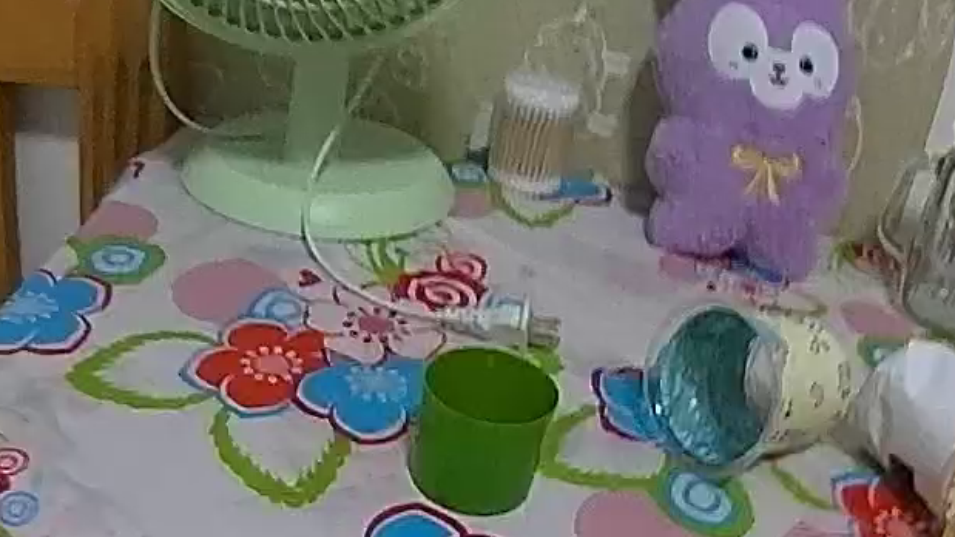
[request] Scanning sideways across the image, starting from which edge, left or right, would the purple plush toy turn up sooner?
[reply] right
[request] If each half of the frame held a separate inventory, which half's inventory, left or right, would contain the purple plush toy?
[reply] right
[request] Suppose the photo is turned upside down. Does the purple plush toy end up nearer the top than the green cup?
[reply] no
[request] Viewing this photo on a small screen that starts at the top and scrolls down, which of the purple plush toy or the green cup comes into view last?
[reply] the green cup
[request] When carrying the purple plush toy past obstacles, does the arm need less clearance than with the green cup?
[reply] no
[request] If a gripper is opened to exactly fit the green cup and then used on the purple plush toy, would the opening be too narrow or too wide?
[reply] too narrow
